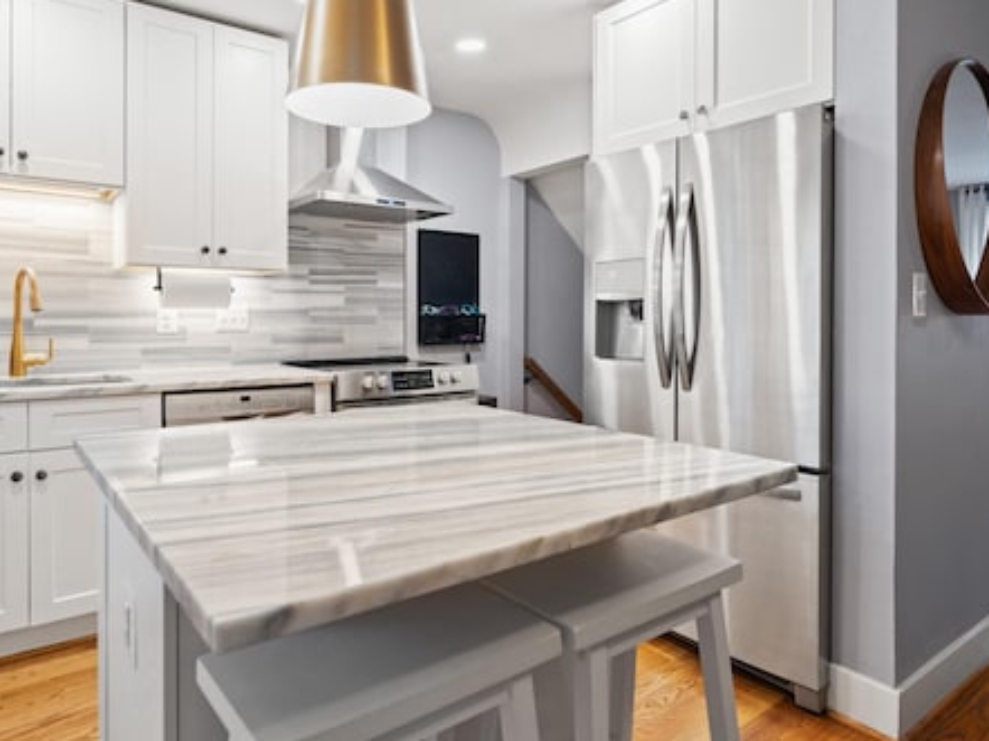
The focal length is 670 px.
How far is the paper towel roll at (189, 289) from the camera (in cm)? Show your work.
Edges: (154, 289), (234, 290)
Physical size ≈ 37.7 cm
Size in pixels = √((234 - 154)² + (290 - 289)²) = 80 px
Depth = focal length · physical size / size in pixels = 670 · 37.7 / 80 = 315.7 cm
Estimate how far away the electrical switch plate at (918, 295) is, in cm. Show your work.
Edges: (919, 272), (918, 318)
Physical size ≈ 13.5 cm
Size in pixels = √((919 - 918)² + (318 - 272)²) = 46 px
Depth = focal length · physical size / size in pixels = 670 · 13.5 / 46 = 196.6 cm
